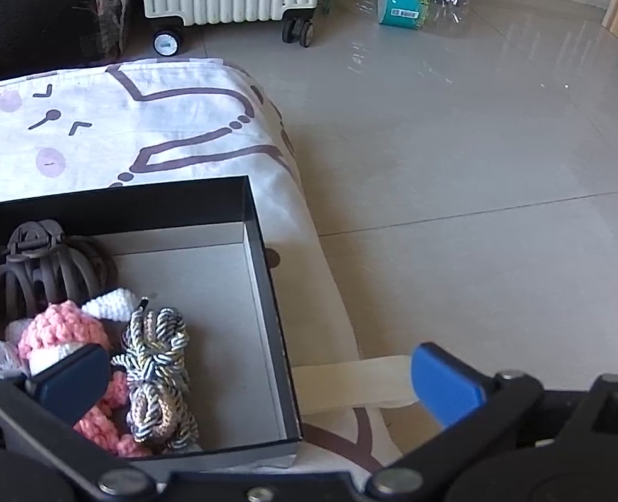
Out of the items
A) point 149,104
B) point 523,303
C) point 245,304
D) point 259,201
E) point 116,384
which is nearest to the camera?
point 116,384

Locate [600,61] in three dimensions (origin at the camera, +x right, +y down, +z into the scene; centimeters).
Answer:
(88.8, -54.7, 112.2)

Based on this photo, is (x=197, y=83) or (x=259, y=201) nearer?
(x=259, y=201)

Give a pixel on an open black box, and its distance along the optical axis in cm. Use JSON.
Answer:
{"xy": [267, 299], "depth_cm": 26.4}

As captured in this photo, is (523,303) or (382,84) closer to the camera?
(523,303)

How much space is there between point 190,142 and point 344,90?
46.5 centimetres

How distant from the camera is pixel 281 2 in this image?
2.683ft

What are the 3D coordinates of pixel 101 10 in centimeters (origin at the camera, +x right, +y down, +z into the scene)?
(-36.0, -42.7, 69.0)

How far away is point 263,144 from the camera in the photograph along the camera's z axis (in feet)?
1.43

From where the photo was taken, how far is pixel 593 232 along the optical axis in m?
0.67

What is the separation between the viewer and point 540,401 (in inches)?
3.18

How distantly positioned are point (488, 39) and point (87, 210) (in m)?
1.09

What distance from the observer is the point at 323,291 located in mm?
359

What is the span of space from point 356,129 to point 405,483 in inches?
28.47

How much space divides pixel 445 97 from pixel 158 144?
0.61 meters

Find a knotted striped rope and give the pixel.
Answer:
(154, 374)

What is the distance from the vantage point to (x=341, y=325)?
349 millimetres

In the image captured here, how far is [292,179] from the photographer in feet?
1.40

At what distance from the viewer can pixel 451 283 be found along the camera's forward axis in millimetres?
575
